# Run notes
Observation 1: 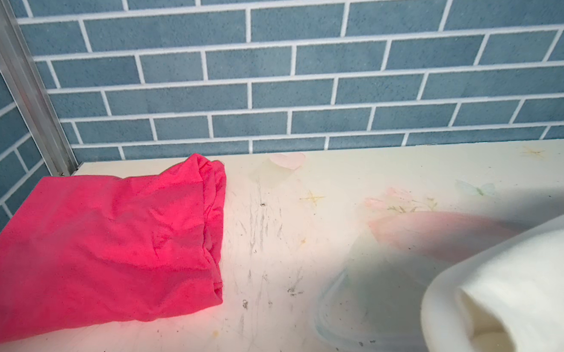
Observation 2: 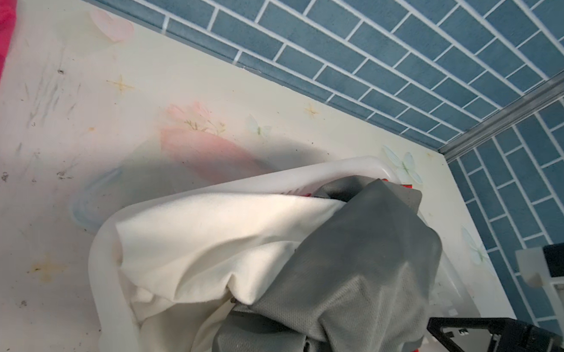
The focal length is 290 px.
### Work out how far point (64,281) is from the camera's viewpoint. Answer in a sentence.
Measured from the camera, point (64,281) is 20.4 cm away.

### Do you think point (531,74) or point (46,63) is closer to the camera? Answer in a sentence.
For point (531,74) versus point (46,63), closer to the camera is point (46,63).

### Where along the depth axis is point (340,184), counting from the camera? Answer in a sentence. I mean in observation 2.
The distance from the camera to point (340,184) comes out to 30.6 cm.

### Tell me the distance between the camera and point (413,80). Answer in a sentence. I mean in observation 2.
Looking through the camera, point (413,80) is about 66.1 cm away.

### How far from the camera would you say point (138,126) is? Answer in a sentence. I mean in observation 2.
The estimated depth of point (138,126) from the camera is 32.4 cm.

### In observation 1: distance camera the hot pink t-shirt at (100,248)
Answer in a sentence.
The hot pink t-shirt at (100,248) is at a depth of 22.2 cm.

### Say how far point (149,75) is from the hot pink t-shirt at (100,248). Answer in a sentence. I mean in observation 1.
The estimated distance from the hot pink t-shirt at (100,248) to point (149,75) is 27.1 cm.

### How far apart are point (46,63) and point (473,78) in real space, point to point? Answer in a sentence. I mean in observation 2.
A string stretched from point (46,63) to point (473,78) would measure 75.8 cm.

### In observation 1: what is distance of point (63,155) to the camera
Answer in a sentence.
The depth of point (63,155) is 42.2 cm.

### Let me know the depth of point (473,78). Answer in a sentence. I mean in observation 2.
In camera coordinates, point (473,78) has a depth of 69.7 cm.

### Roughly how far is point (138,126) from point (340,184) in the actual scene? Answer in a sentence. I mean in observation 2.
Point (138,126) and point (340,184) are 23.5 cm apart.

